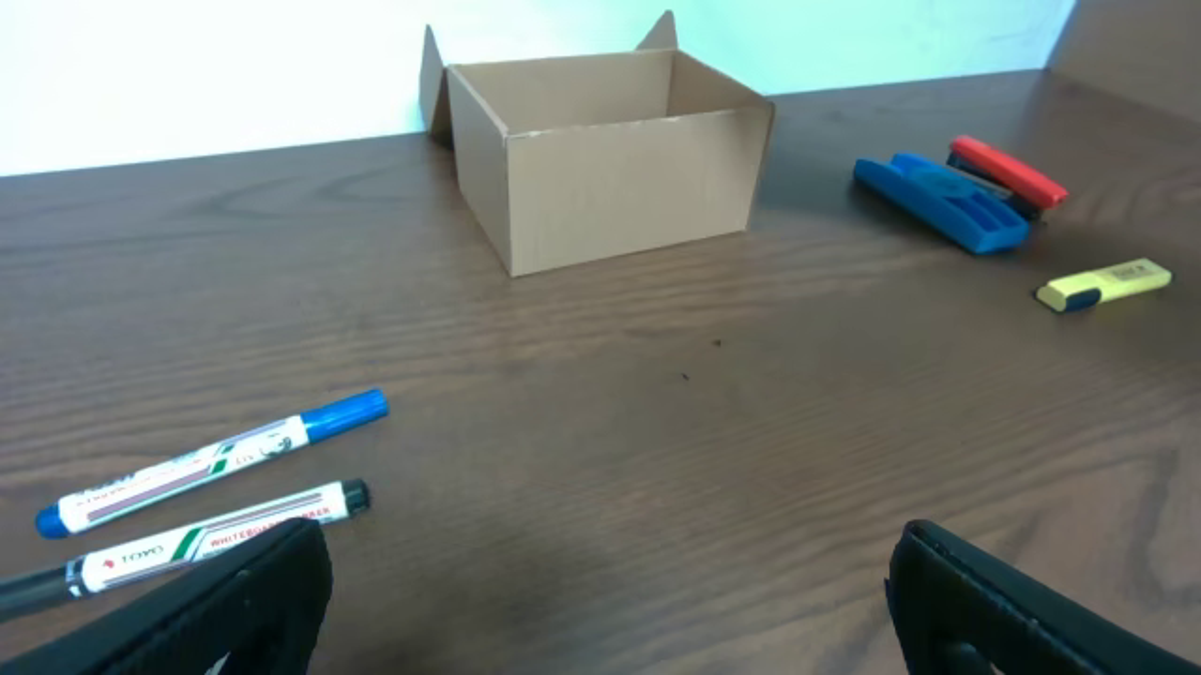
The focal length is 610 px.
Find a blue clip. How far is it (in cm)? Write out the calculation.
Position in the image: (924, 186)
Edge pixels: (888, 163), (1016, 246)
Span in pixels = √((1016 − 888)² + (246 − 163)²) = 153 px
True span ≈ 12.0 cm
Depth = focal length × true span ÷ span in pixels = 610 × 12.0 ÷ 153 = 47.8 cm
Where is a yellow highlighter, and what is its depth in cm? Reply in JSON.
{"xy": [1085, 289], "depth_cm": 40.9}
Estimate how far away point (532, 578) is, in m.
0.248
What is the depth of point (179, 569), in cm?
23.9
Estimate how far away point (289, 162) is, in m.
0.516
